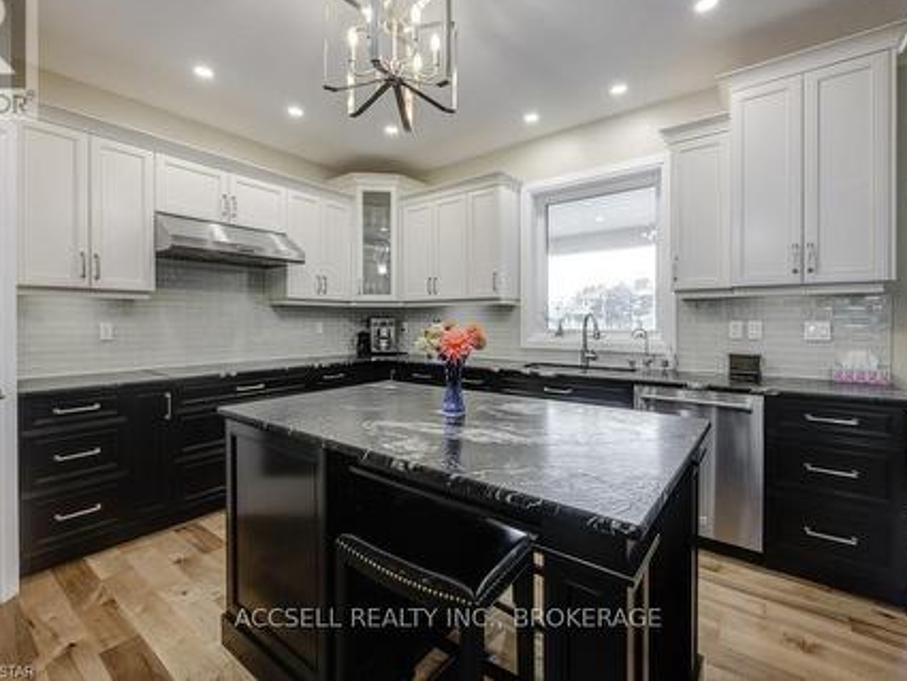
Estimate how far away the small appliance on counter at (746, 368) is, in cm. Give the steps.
Endpoints: (727, 368), (761, 368)
Real span ≈ 21.5 cm
Apparent span = 761 - 727 = 34 px
Focal length ≈ 460 px
Distance from the camera = focal length * real span / apparent span = 460 * 21.5 / 34 = 290.9 cm
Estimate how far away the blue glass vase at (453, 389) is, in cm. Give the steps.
Endpoints: (453, 359), (453, 418)
Real span ≈ 22.8 cm
Apparent span = 418 - 359 = 59 px
Distance from the camera = focal length * real span / apparent span = 460 * 22.8 / 59 = 177.8 cm
